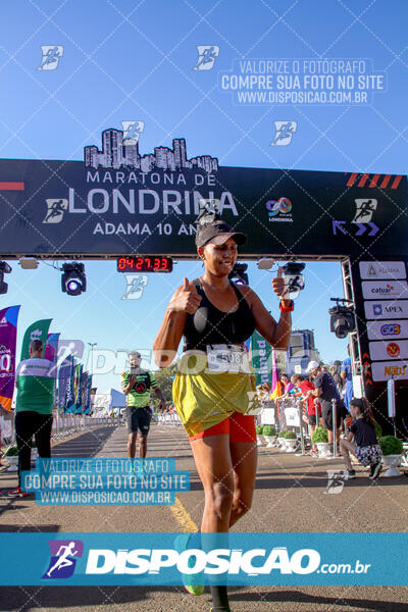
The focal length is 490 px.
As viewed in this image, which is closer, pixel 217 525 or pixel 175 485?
pixel 217 525

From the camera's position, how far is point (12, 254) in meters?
10.9

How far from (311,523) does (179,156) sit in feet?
29.9

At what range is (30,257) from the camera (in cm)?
1102

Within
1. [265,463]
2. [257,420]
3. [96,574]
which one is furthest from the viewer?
[257,420]

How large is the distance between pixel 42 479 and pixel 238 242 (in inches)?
206

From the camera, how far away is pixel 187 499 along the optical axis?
5.54m

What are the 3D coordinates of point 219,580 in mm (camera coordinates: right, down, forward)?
(72, 1254, 2246)

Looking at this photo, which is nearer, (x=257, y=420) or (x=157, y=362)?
(x=157, y=362)

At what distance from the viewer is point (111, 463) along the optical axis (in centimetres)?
951

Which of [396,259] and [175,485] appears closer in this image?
[175,485]

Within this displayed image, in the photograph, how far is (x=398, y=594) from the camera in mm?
2576

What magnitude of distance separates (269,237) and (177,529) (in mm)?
8414

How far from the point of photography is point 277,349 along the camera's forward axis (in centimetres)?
292

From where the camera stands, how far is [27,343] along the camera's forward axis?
12312 millimetres

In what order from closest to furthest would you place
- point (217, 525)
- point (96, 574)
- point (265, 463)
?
point (217, 525) < point (96, 574) < point (265, 463)

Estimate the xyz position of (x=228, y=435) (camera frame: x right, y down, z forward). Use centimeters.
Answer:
(13, 66, 252)

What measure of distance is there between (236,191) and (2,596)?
996cm

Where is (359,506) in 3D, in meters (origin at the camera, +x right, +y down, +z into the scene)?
(1.53, 1.97, 4.84)

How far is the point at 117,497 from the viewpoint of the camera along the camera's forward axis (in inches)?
226

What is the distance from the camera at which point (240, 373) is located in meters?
2.67

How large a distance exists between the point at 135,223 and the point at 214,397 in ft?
29.4

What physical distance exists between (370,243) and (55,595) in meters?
10.6
